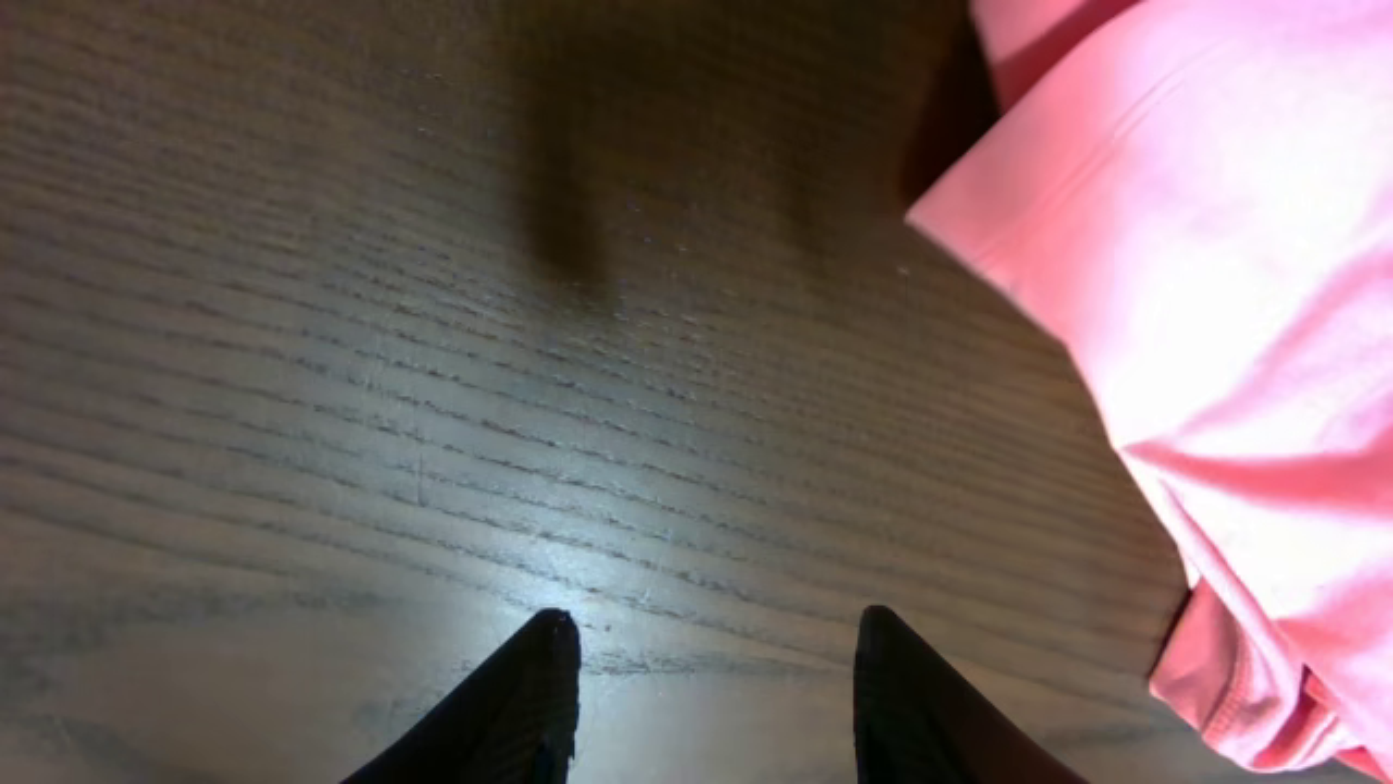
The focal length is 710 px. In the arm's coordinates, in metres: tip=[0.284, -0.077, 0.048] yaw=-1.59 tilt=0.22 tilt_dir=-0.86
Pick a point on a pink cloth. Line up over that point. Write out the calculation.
Pink cloth: pixel (1163, 205)
Where the gripper would land: (652, 463)
Gap right in the image ~ 0.106 m
Gap up in the image ~ 0.055 m
Image right, in the arm's axes = (cos(yaw), sin(yaw)) = (cos(-1.59), sin(-1.59)) = (-0.019, -1.000)
Image up, in the arm's axes = (-sin(yaw), cos(yaw)) = (1.000, -0.019)
Move = gap right * image right + gap up * image up = 0.106 * (-0.019, -1.000) + 0.055 * (1.000, -0.019) = (0.053, -0.107) m
Target = tip + move = (0.284, -0.077) + (0.053, -0.107) = (0.337, -0.184) m
Distance to move = sqrt(0.053**2 + (-0.107)**2) = 0.119 m
Lined up before moving (within 0.02 m)? 0.119 >= 0.02, so no
